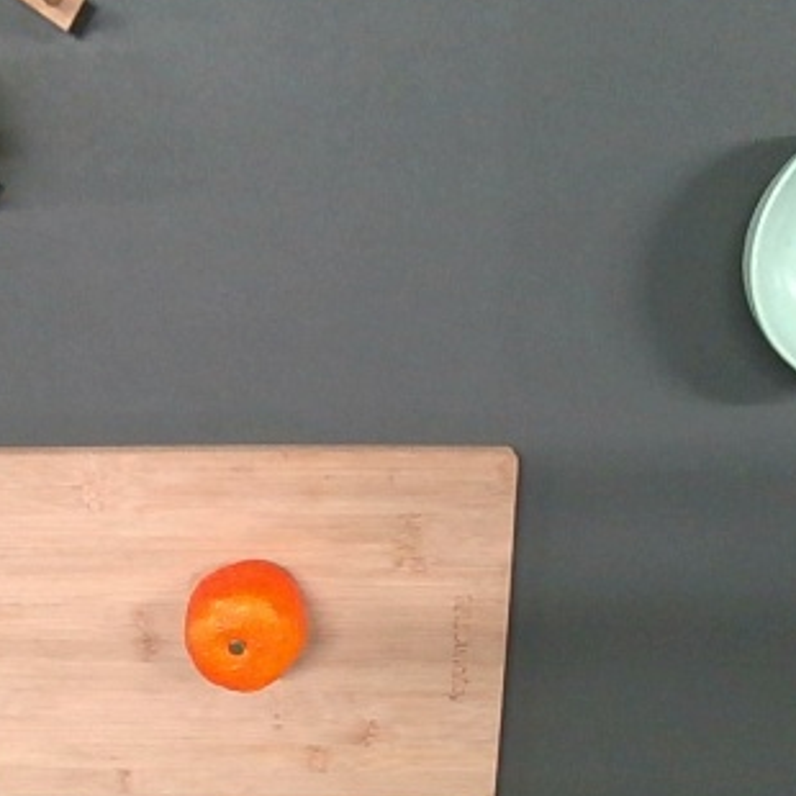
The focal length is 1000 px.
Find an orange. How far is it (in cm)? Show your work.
Location: (247, 612)
Endpoints: (246, 561), (246, 689)
Apparent size = 689 - 561 = 128 px
Real size ≈ 7.3 cm
Depth = focal length * real size / apparent size = 1000 * 7.3 / 128 = 57.0 cm
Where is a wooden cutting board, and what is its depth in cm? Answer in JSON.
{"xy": [78, 550], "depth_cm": 58.3}
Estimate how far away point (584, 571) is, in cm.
57.9
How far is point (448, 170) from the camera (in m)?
0.516
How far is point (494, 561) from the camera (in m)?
0.568
